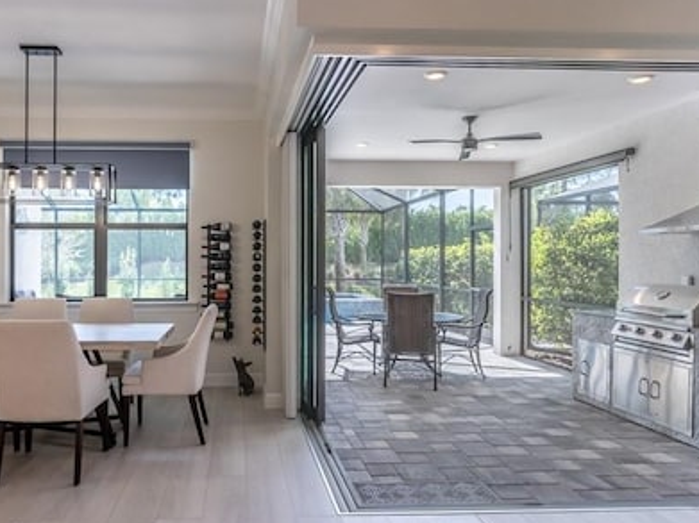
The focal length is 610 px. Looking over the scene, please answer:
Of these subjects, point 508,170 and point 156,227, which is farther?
point 508,170

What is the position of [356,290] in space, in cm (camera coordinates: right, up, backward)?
(8, -43, -929)

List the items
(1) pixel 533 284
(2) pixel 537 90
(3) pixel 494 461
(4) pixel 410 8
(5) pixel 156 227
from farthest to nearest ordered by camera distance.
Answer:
(1) pixel 533 284 > (5) pixel 156 227 > (2) pixel 537 90 > (3) pixel 494 461 > (4) pixel 410 8

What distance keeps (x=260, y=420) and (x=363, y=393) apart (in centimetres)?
140

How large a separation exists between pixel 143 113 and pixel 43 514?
12.6 feet

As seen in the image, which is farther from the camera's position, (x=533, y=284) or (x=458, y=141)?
(x=533, y=284)

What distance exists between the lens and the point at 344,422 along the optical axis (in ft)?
15.3

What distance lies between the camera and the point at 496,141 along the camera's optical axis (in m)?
6.19

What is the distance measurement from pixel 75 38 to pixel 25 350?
2.06 metres

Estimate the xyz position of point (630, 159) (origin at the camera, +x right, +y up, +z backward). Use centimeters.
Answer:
(254, 94, -592)

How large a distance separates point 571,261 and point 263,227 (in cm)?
361

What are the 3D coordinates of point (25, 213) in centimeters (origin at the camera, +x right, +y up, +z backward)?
(-310, 46, -554)

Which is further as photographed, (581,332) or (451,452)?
(581,332)

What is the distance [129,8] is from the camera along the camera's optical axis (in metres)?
3.39

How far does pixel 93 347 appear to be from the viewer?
3567mm

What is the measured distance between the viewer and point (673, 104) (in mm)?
5349

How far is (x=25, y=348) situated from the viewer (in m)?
3.09

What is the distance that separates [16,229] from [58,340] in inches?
118

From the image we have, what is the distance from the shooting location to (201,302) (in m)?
5.67

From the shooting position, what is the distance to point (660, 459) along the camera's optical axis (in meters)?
3.99

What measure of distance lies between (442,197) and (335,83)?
603 cm

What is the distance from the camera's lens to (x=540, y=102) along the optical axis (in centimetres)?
522

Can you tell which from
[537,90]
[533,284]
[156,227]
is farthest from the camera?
[533,284]
